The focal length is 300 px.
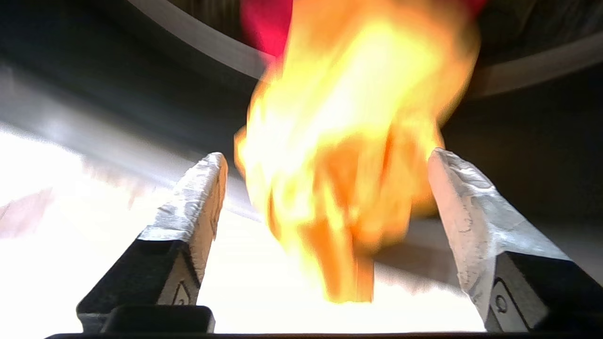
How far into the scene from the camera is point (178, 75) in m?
0.25

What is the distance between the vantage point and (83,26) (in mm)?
211

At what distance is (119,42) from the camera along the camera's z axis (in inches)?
8.94

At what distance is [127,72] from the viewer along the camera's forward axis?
8.98 inches

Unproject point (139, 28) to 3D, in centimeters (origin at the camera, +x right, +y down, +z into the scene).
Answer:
(-12.9, -11.1, 23.6)

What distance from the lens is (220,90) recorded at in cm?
25.3

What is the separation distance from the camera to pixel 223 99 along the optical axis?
0.25 meters

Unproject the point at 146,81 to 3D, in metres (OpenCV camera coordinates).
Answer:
(-0.122, -0.069, 0.235)

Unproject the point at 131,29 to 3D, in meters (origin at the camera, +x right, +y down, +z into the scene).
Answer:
(-0.133, -0.109, 0.233)

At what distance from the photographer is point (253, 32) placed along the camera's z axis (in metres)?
0.25

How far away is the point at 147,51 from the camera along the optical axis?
0.24m

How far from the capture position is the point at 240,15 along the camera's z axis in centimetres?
25.0
